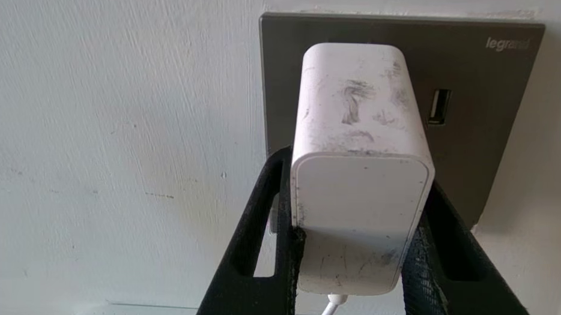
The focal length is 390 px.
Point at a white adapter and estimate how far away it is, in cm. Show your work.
Position in the image: (361, 165)
Edge pixels: (291, 167), (434, 171)
Size in pixels = sqrt((434 - 291)^2 + (171 - 167)^2) = 143 px
Real size ≈ 3.3 cm
Depth = focal length * real size / size in pixels = 390 * 3.3 / 143 = 9.0 cm
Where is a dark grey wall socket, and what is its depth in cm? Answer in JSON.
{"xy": [470, 56], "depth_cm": 13.0}
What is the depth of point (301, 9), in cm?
13.5
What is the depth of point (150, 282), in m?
0.218
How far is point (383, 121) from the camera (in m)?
0.095
